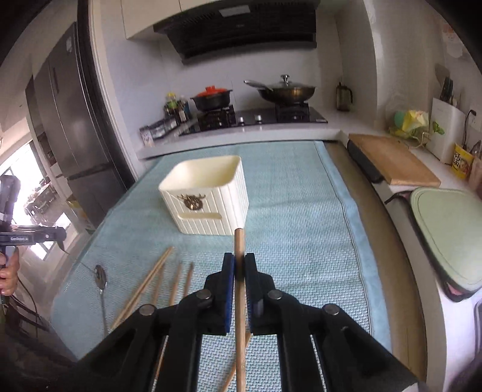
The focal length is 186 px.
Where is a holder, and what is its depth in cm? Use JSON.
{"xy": [208, 196], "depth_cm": 33.1}
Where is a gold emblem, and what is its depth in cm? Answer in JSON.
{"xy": [193, 200], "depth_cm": 34.0}
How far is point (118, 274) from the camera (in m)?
0.351
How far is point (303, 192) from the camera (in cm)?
46.4
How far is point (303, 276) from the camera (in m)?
0.292
